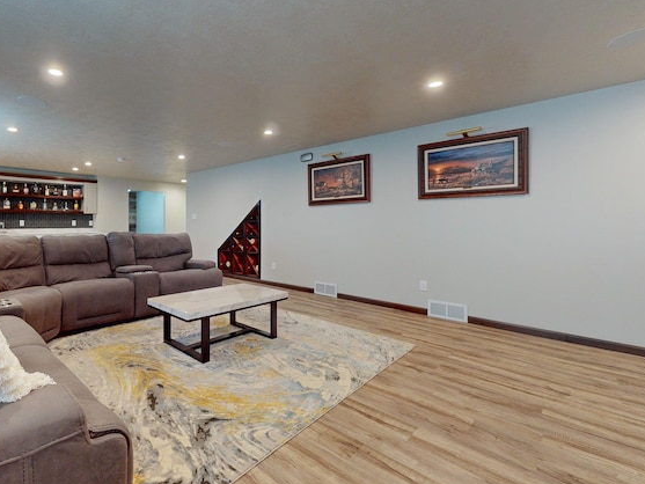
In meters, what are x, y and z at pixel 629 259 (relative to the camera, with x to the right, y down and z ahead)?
(2.65, 0.16, 2.72)

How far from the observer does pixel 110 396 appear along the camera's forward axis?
2.12 m

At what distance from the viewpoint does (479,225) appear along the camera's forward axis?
3.56 meters

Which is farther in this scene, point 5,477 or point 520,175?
point 520,175

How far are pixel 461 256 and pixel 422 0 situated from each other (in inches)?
104

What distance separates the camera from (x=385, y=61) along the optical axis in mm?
2427

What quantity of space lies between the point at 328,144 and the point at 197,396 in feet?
12.5

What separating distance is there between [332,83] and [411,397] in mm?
2496

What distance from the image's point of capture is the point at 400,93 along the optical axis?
2982mm

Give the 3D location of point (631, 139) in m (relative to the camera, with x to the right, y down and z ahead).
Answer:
(2.63, -0.87, 2.69)

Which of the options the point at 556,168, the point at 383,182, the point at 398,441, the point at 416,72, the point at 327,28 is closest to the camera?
the point at 398,441

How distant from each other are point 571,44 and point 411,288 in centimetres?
279

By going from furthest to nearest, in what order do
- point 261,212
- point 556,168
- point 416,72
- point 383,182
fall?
point 261,212 > point 383,182 > point 556,168 > point 416,72

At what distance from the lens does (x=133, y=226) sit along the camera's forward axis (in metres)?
9.68

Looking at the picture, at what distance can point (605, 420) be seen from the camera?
180 cm

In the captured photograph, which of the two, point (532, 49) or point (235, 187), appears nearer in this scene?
point (532, 49)

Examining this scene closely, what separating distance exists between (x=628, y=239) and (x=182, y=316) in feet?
12.2

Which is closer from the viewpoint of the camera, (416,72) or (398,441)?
(398,441)

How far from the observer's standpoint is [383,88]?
2.89 metres

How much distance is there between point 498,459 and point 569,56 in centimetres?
264

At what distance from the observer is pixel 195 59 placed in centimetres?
245

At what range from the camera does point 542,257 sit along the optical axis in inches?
125

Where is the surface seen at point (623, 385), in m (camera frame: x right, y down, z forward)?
(2.09, 0.99, 2.19)
